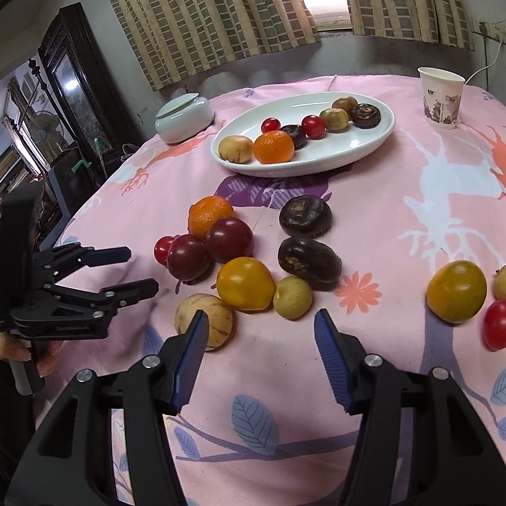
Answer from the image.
- Tell which is farther away: the tomato near (314, 127) or the small yellow-green round fruit near (292, 299).
- The tomato.
- Looking at this photo, is the paper cup near (441, 108) or the yellow fruit near (245, 285) farther from where the picture was taken?
- The paper cup.
- Jaw opening for the small yellow-green round fruit near (292, 299) in cm?
- 2.4cm.
- I'd like to know the width of the yellow fruit near (245, 285). Measure in cm.
- 4.0cm.
